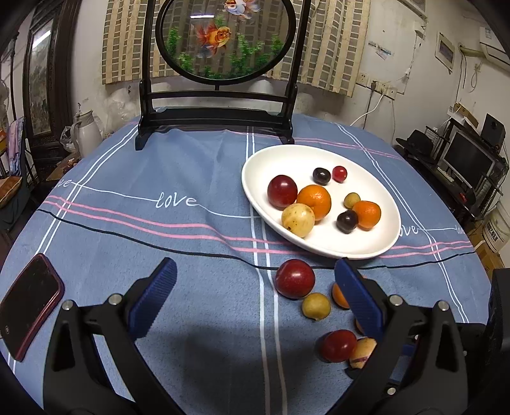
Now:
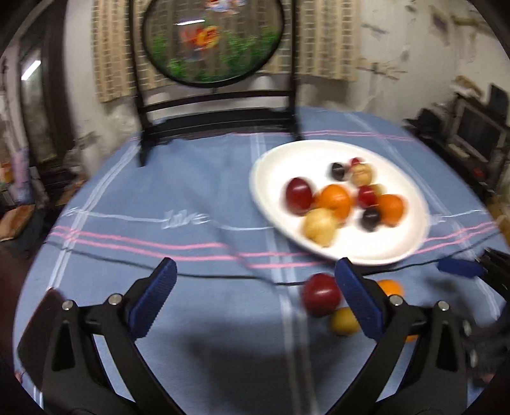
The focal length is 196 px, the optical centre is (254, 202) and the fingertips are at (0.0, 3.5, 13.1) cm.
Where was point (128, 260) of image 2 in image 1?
[119, 233]
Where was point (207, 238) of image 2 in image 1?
[195, 220]
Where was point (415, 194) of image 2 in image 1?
[390, 205]
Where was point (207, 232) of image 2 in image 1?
[195, 214]
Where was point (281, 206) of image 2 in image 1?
[265, 198]
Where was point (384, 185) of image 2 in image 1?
[363, 193]
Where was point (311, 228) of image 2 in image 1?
[290, 220]
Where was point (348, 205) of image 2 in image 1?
[327, 206]
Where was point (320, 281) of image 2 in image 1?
[294, 266]
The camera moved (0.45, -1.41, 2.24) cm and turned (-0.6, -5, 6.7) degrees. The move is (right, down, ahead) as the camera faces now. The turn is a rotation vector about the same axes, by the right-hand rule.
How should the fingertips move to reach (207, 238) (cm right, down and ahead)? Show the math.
Same point in image 1: (195, 220)
Lens distortion: small
With the camera's turn undone = (195, 220) rotated by (0.6, 5, -6.7) degrees = (216, 223)
Disparity in y = 223 - 238 = -15 px
Pixels from centre = 223 - 202 = 21 px
Depth = (focal length * move down - pixels from centre * move ahead) / disparity = (196 * (-1.41) - 21 * 2.24) / (-15) = (-276.36 - 47.04) / (-15) = -323.4 / (-15) = 21.6 cm
Right of the camera: about -5.4 cm
Down from the camera: about 4.1 cm
Offset = (right, down, depth) - fingertips = (-5.4, 4.1, 21.6) - (0.0, 3.5, 13.1) = (-5.4, 0.6, 8.5) cm
Between the fingers? no
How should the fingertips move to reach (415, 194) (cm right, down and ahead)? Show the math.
Same point in image 1: (390, 205)
Lens distortion: too large to triangulate
Depth: about 22.3 cm
Right of the camera: about 24.2 cm
Down from the camera: about -1.2 cm
Offset = (right, down, depth) - fingertips = (24.2, -1.2, 22.3) - (0.0, 3.5, 13.1) = (24.2, -4.7, 9.2) cm
Between the fingers? no
